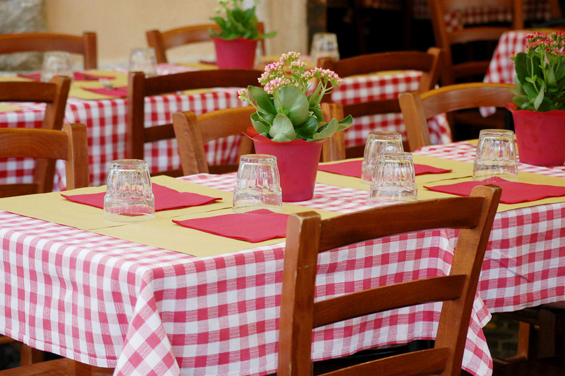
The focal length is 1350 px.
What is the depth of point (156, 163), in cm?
308.3
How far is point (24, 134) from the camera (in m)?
2.347
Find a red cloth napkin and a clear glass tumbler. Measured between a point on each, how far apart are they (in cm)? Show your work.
Red cloth napkin: at (159, 194), depth ≈ 216.5 cm
Clear glass tumbler: at (128, 191), depth ≈ 198.8 cm
Gap across the image ≈ 2.9 cm
Depth gap = 216.5 - 198.8 = 17.7 cm
Total distance = √(gap across the image² + depth gap²) = √(2.9² + 17.7²) = 17.9 cm
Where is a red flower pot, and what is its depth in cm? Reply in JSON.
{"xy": [293, 165], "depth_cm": 214.0}
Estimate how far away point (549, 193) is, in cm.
218.8
